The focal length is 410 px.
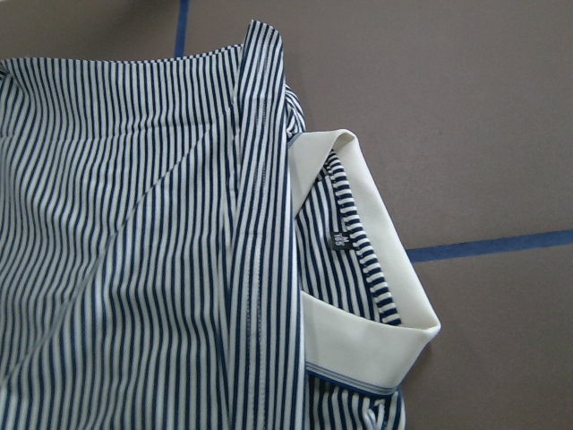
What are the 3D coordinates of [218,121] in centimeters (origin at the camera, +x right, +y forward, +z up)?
(-5.7, 33.6, 7.5)

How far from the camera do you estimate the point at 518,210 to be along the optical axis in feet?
0.93

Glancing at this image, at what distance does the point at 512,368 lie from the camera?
0.23 meters

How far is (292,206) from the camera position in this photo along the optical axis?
0.28 meters

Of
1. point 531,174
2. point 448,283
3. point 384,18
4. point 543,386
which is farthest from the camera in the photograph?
point 384,18

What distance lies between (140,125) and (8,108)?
0.13 m

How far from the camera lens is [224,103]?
34.5 cm

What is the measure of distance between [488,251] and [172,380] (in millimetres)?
214

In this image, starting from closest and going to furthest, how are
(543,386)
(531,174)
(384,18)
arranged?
(543,386) < (531,174) < (384,18)

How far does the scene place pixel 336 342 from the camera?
9.39 inches

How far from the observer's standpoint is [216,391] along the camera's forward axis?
239 millimetres

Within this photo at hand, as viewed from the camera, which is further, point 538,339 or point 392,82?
point 392,82

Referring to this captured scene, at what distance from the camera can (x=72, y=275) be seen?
0.940 ft

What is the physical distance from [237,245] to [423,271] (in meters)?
0.12

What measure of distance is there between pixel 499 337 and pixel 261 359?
139mm

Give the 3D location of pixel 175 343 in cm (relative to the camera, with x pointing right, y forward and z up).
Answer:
(-7.0, 25.6, -8.0)

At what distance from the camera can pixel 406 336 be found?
0.23 meters

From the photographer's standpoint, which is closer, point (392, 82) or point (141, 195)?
point (141, 195)

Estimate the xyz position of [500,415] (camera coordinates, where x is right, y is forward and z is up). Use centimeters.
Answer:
(11.5, 22.2, -10.8)

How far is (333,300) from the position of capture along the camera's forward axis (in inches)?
10.02

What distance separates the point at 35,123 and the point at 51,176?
0.219 feet

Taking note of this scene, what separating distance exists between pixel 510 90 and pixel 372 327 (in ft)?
0.78

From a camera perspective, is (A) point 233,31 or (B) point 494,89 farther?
(A) point 233,31
